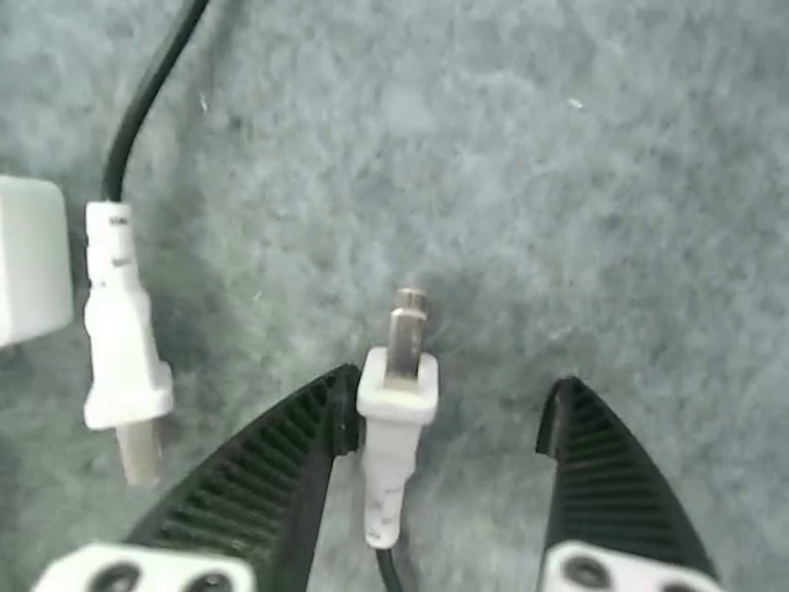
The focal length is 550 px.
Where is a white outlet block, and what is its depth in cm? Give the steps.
Position in the image: (27, 273)
Edges: (36, 179), (36, 337)
Size in the image = 337 - 179 = 158 px
Real size ≈ 2.9 cm
Distance = focal length × real size / size in the image = 550 × 2.9 / 158 = 10.1 cm
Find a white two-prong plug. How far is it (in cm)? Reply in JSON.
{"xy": [395, 395], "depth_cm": 10.2}
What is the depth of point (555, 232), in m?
0.12
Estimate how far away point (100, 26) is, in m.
0.11
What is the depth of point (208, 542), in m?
0.08
